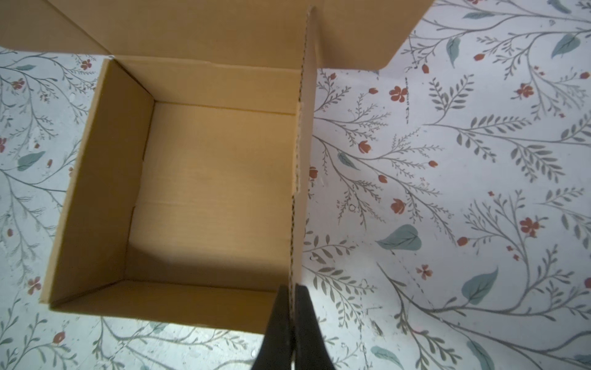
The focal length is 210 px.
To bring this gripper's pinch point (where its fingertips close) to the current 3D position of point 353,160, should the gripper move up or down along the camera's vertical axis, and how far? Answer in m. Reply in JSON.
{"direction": "up", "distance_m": 0.068}

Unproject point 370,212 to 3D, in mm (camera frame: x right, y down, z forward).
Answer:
(66, 25, 177)

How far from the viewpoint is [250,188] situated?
18.7 centimetres

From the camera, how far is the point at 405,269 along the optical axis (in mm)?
164

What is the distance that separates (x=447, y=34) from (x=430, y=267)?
212mm

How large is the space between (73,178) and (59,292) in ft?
0.23

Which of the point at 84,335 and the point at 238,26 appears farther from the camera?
the point at 84,335

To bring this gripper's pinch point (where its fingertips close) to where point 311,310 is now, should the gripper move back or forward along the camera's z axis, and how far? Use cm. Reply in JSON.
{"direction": "back", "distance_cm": 1.8}

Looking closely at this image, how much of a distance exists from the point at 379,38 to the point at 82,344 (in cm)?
31.1

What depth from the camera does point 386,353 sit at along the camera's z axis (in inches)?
6.02

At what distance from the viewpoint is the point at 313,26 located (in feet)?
0.33

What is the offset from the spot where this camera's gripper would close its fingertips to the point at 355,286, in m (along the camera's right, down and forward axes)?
(0.049, 0.028, 0.070)

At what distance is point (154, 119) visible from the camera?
0.20m

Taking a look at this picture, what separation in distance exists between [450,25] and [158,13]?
262 mm

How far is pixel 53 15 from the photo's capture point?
0.366 feet

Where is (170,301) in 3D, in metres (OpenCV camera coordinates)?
(-0.091, 0.083, 0.153)

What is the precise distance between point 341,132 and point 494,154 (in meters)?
0.13

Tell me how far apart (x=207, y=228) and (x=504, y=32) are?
33.4 cm

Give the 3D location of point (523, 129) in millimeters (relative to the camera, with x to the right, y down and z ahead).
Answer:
(201, -42, 180)

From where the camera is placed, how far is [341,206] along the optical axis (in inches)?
7.12

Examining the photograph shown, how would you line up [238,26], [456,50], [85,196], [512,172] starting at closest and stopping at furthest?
[238,26]
[85,196]
[512,172]
[456,50]

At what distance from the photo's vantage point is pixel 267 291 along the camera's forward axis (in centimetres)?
17.2

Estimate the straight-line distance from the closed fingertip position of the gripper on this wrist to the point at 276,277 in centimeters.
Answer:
8.3

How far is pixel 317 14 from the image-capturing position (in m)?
0.10

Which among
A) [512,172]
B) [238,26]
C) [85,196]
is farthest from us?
[512,172]

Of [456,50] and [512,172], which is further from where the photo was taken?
[456,50]
